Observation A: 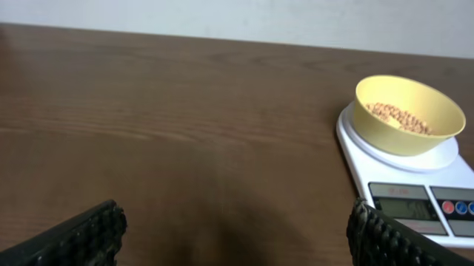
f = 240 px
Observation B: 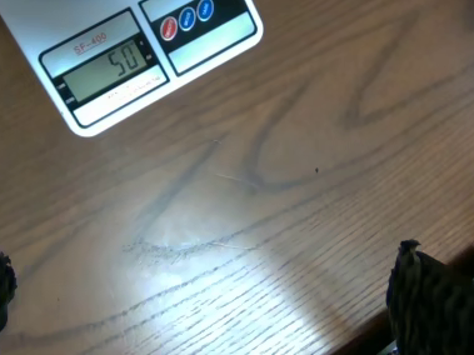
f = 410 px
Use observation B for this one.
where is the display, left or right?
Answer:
Left
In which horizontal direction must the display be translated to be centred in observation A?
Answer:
Left
